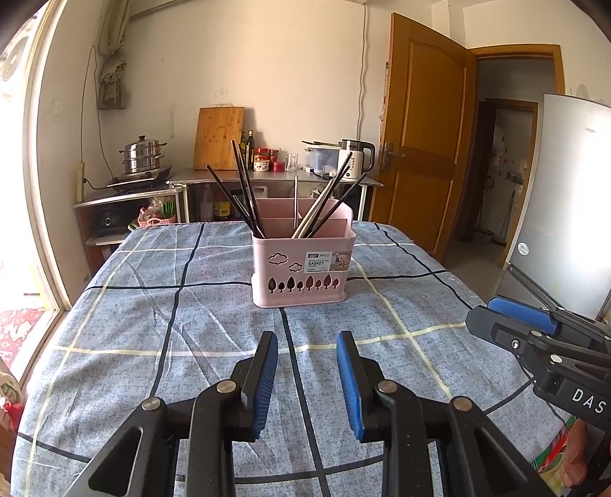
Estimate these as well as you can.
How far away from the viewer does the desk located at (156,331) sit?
29.0 centimetres.

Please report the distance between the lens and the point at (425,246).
184.6 centimetres.

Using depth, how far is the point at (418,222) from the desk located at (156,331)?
179.9 centimetres.

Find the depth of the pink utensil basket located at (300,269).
35.9 centimetres.

